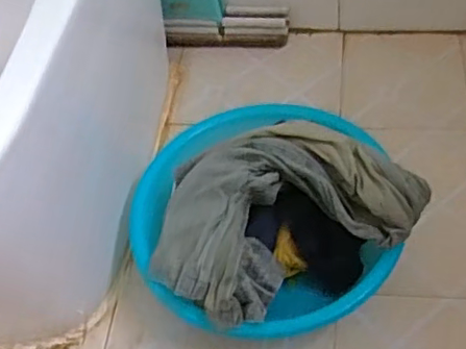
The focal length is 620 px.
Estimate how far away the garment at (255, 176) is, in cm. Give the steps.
Edge pixels: (155, 281), (382, 154)
Actual size: about 30.7 cm
Size in pixels = sqrt((382 - 155)^2 + (281 - 154)^2) = 260 px
Depth = focal length * actual size / size in pixels = 620 * 30.7 / 260 = 73.2 cm
